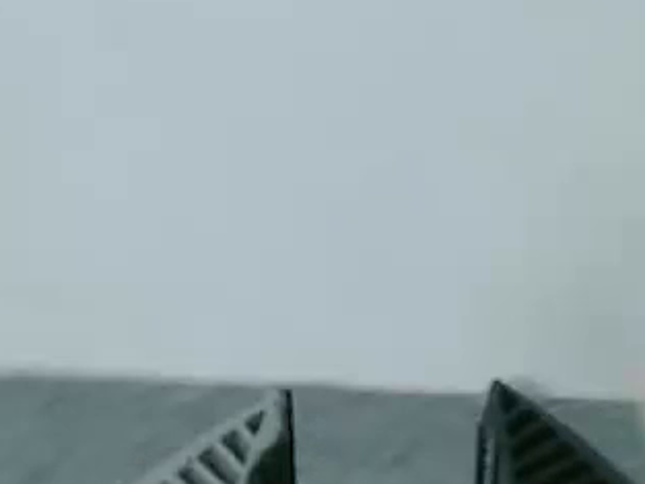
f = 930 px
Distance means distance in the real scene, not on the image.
distance from point [456, 431] to point [386, 357] is roughly 8.9cm
Going straight from point [629, 23] to point [586, 99] covers 4.3cm.
Point [386, 357] sits 56.6cm from the camera.
Along the camera's viewing axis, point [244, 165] is 50.4cm out.
Measured from the camera, point [586, 99] is 45.8cm away.
The distance from the camera to point [345, 460] is 47.8cm.
